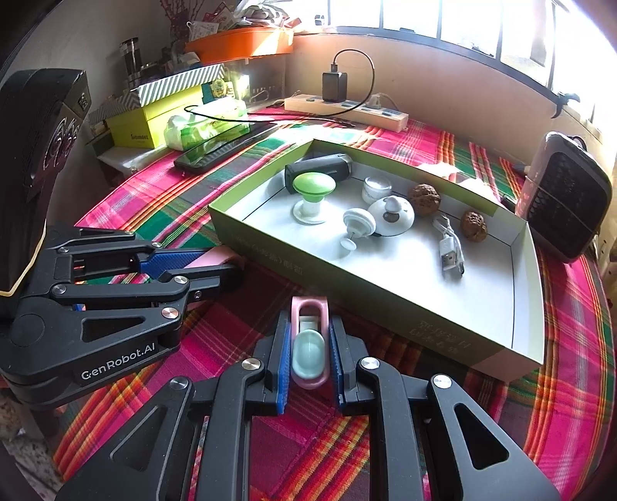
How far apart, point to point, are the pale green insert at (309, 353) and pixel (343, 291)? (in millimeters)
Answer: 43 mm
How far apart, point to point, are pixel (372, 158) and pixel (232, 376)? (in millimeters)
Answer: 215 mm
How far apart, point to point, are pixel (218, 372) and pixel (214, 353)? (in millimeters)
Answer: 12 mm
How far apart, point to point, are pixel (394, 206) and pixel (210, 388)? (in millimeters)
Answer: 165 mm
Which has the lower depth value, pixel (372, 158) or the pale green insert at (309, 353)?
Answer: the pale green insert at (309, 353)
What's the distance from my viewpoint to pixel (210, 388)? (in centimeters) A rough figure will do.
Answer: 7 cm
